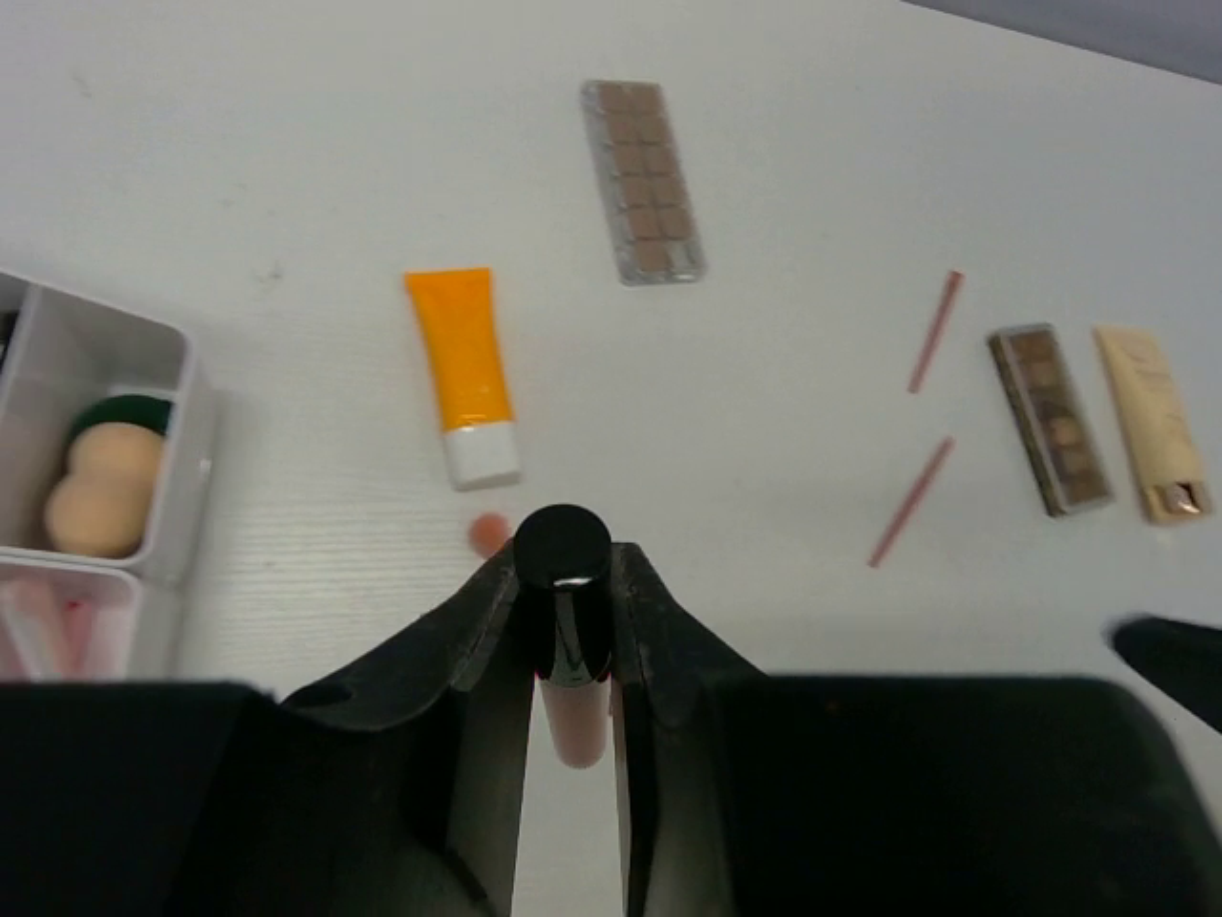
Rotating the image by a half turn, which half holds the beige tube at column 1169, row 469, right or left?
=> left
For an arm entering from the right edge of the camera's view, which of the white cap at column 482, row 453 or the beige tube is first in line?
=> the beige tube
